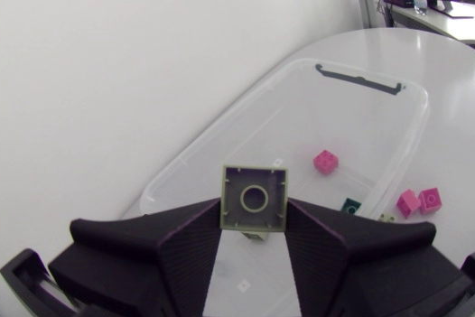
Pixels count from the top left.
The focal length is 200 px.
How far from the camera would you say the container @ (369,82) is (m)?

Roughly 0.21 m.

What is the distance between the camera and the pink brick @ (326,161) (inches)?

13 in or so.

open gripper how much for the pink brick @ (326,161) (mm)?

Looks like 38 mm.

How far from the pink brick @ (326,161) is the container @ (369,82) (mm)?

Close to 157 mm.

